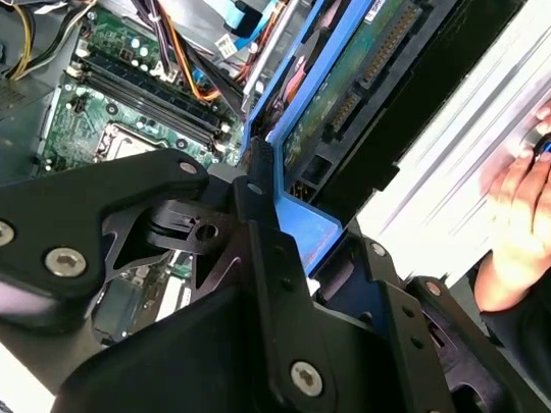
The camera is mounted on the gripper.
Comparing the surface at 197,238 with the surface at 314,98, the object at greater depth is the surface at 314,98.
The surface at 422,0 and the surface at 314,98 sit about 5 cm from each other.
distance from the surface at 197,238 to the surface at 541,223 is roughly 42 cm
